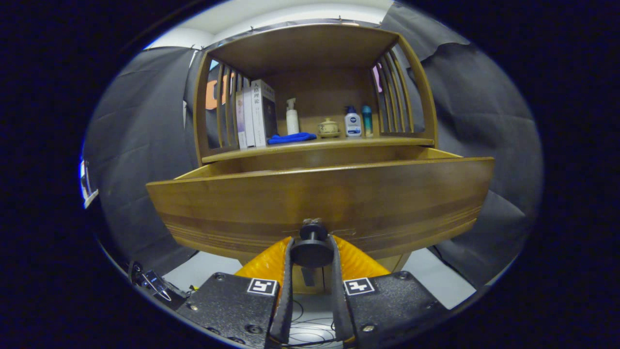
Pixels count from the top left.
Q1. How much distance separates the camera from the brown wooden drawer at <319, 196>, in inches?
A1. 5.9 inches

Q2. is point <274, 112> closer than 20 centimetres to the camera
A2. no

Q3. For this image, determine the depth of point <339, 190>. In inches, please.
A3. 5.8 inches

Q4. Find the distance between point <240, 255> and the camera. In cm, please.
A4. 17.4 centimetres

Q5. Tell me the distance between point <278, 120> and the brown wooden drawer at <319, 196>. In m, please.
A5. 0.553 metres

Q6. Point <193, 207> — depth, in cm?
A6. 15.8 centimetres

